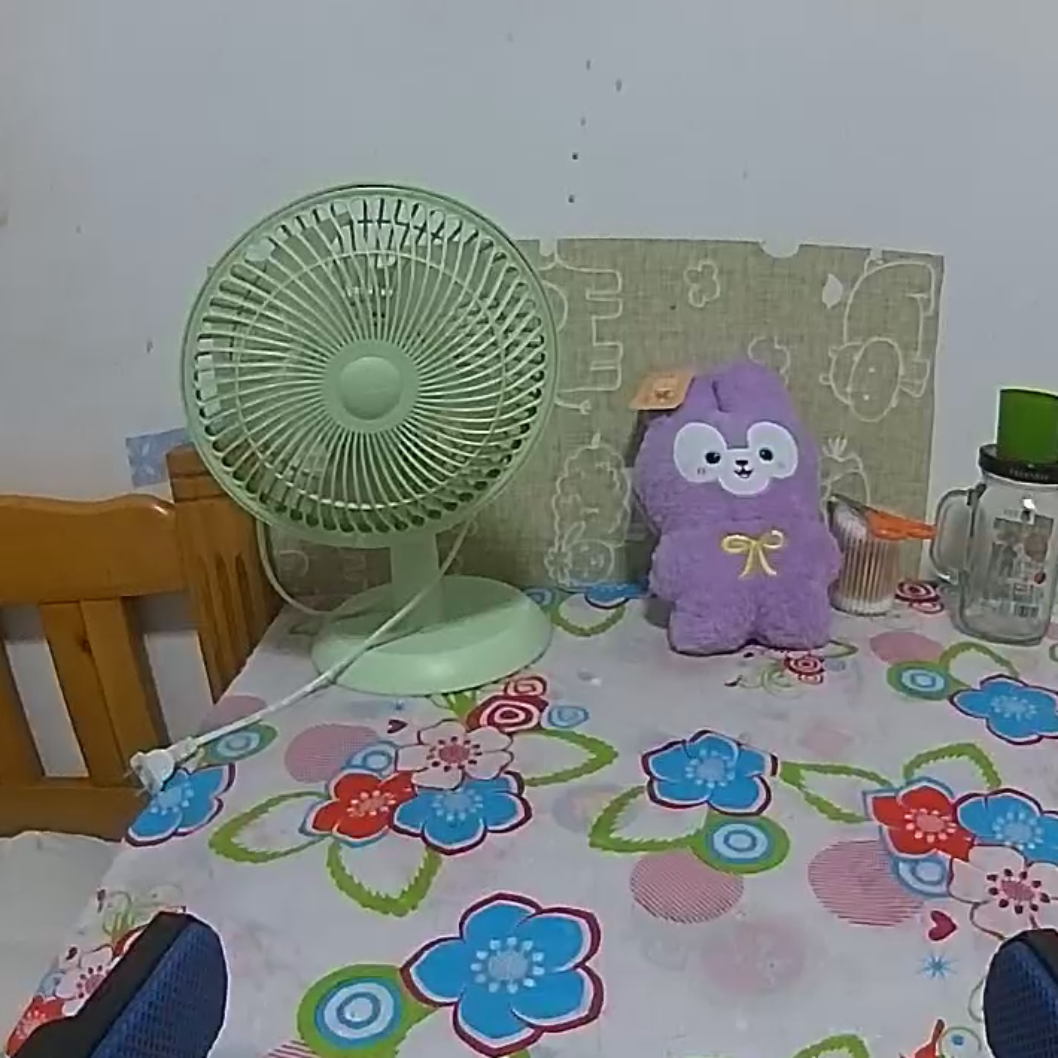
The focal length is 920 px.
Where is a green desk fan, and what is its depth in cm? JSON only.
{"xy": [370, 347], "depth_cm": 46.1}
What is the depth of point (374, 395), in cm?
46.7
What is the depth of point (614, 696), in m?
0.59
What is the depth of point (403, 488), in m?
0.51
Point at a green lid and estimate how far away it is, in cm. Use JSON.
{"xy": [1024, 415], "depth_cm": 58.8}
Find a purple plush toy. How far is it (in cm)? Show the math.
Position in the image: (726, 476)
Opposite edges: (655, 523), (818, 498)
Size in pixels = sqrt((818 - 655)**2 + (523 - 498)**2) = 165 px
Real size ~ 12.0 cm
Distance from the camera = focal length * real size / size in pixels = 920 * 12.0 / 165 = 66.9 cm
